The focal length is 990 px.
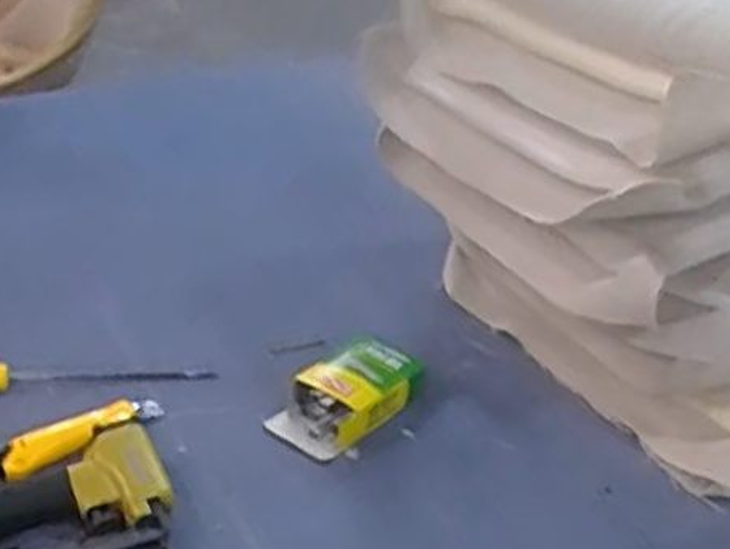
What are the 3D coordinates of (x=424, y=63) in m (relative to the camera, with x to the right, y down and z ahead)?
(0.060, -0.216, 1.017)

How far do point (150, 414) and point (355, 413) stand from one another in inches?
7.37

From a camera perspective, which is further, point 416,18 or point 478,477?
point 416,18

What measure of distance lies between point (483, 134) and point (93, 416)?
1.445ft

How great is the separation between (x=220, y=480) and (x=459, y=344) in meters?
0.361

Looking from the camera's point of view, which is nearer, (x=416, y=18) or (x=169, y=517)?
(x=169, y=517)

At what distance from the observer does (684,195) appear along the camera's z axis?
0.748 m

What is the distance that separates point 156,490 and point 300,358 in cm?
26.2

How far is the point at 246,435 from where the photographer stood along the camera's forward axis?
88.9 cm

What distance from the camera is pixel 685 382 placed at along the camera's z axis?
2.872 feet

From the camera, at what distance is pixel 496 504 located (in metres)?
0.860

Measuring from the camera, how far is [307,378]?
92.2cm

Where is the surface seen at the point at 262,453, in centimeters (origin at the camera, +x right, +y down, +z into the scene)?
(-9.2, 15.9, 87.4)

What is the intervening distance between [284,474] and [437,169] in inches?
14.82

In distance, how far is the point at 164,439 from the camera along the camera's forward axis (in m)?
0.858

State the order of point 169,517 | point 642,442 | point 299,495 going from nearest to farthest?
point 169,517
point 299,495
point 642,442

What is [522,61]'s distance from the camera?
0.864 m

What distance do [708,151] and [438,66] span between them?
322 mm

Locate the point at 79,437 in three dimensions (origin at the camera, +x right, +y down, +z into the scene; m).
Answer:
(-0.241, 0.138, 0.819)

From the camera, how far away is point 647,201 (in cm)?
75.4

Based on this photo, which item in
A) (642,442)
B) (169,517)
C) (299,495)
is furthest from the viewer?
(642,442)

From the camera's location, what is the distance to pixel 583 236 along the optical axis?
2.667ft
